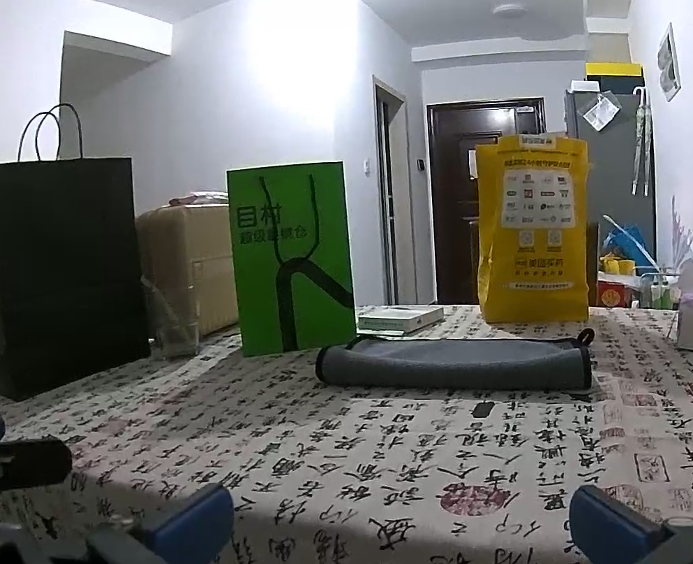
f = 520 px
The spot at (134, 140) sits 3815 mm from the camera.
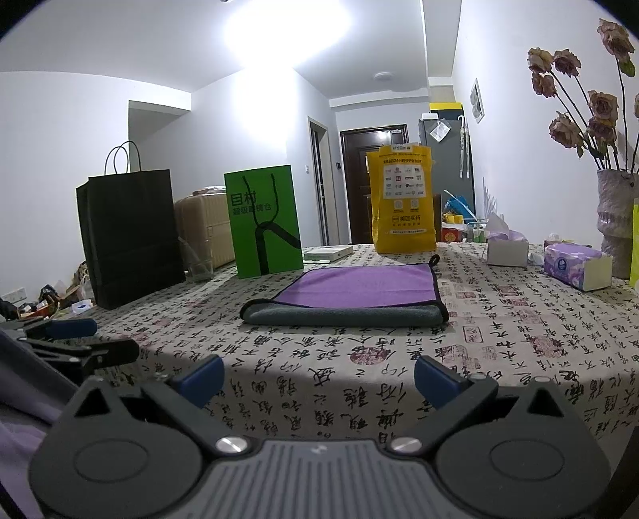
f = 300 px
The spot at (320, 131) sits 4109 mm from the camera.
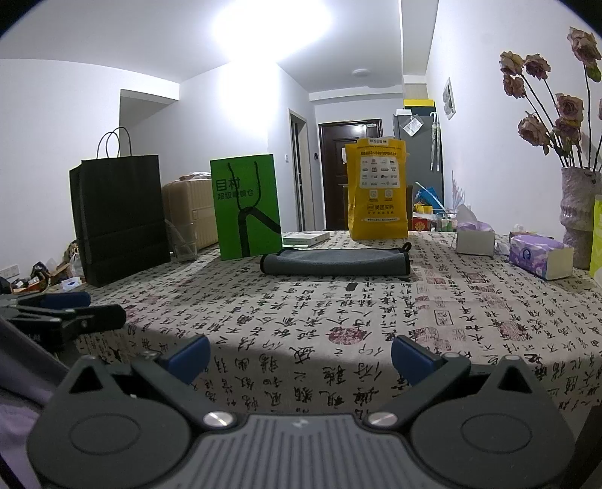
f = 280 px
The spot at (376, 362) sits 262 mm from the camera.
